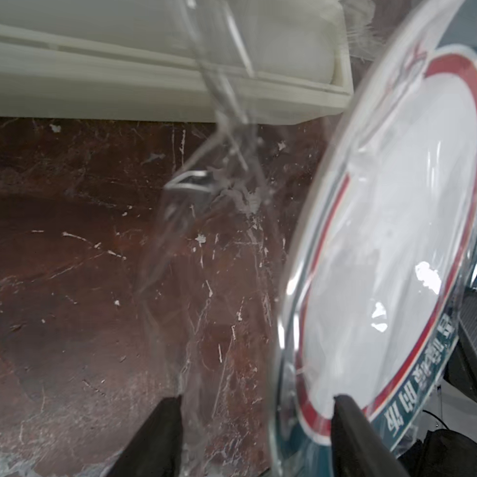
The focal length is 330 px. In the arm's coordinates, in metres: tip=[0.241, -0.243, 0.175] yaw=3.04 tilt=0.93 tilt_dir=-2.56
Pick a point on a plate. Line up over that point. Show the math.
Plate: pixel (404, 210)
Where the gripper would land: (71, 325)
Offset right in the image ≈ 0.053 m
Offset up in the image ≈ 0.057 m
Image right, in the arm's axes = (cos(yaw), sin(yaw)) = (cos(3.04), sin(3.04)) = (-0.995, 0.101)
Image up, in the arm's axes = (-sin(yaw), cos(yaw)) = (-0.101, -0.995)
Move = offset right × image right + offset up × image up = 0.053 × (-0.995, 0.101) + 0.057 × (-0.101, -0.995) = (-0.058, -0.051) m
Target = tip + move = (0.241, -0.243) + (-0.058, -0.051) = (0.183, -0.294) m
Length of the move = √((-0.058)² + (-0.051)²) = 0.077 m
Already lined up (within 0.02 m)? 0.077 ≥ 0.02, so no
